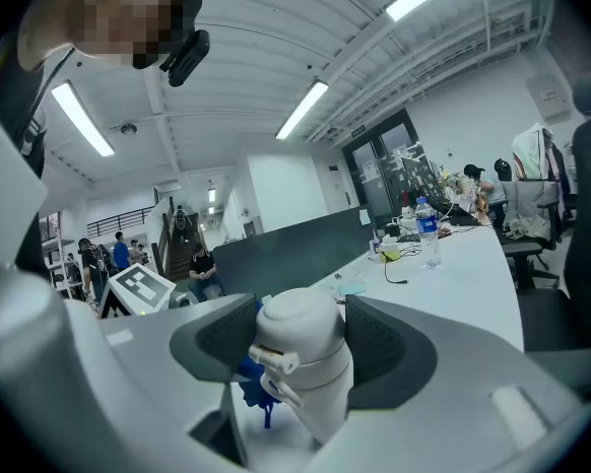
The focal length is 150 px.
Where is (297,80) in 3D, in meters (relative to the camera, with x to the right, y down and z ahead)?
(0.000, -2.099, 1.488)

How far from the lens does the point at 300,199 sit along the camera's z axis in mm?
2804

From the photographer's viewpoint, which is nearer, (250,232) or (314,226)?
(314,226)

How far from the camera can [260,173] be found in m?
2.484

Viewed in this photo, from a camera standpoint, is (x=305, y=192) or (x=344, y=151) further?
(x=344, y=151)

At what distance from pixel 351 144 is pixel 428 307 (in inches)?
163.07

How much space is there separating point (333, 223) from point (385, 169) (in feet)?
10.624

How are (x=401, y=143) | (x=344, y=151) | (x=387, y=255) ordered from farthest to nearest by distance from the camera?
1. (x=344, y=151)
2. (x=401, y=143)
3. (x=387, y=255)

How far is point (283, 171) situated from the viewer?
2.690 metres

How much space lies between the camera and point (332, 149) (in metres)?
3.437

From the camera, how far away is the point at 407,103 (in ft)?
6.306

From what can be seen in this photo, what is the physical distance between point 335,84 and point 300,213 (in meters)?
2.231

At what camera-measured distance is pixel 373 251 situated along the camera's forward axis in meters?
0.747

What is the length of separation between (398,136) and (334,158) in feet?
5.137

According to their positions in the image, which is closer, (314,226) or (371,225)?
(314,226)

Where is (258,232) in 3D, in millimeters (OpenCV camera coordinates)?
(-615, -55, 2521)

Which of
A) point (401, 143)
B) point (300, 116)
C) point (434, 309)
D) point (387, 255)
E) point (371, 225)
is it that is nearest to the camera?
point (434, 309)

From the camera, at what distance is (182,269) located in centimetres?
492.6

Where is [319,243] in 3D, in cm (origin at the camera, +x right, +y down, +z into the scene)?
(9.4, 2.7, 60.1)

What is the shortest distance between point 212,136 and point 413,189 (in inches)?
117.81

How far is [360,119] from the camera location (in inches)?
102.05

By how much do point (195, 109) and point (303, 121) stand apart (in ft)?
6.104

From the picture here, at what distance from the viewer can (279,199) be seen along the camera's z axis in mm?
2620
